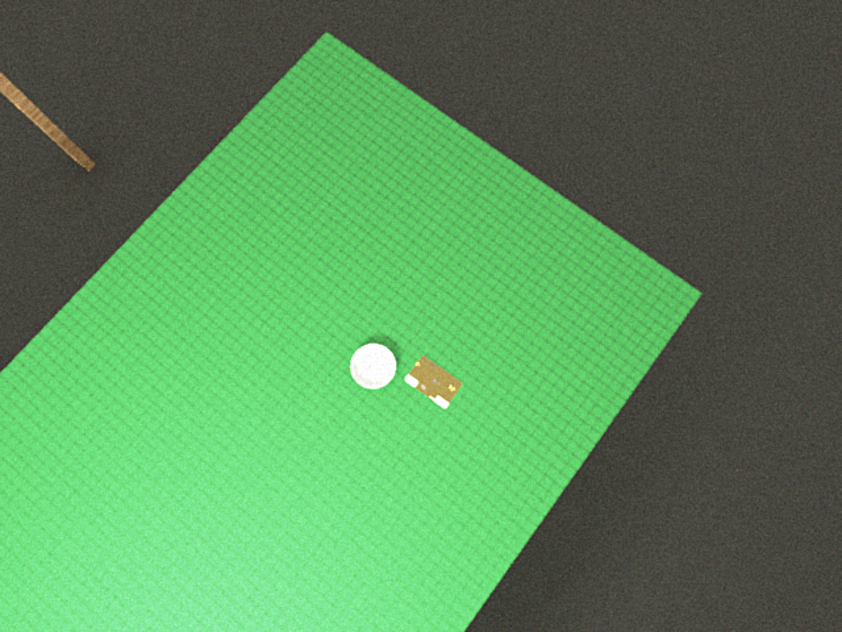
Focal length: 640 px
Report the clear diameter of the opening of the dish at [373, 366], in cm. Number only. 7.0
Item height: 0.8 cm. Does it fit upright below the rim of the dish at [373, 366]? Yes.
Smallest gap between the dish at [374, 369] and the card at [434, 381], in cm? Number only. 2.4
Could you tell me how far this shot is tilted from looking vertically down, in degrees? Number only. 14
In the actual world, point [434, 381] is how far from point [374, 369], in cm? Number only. 10.6
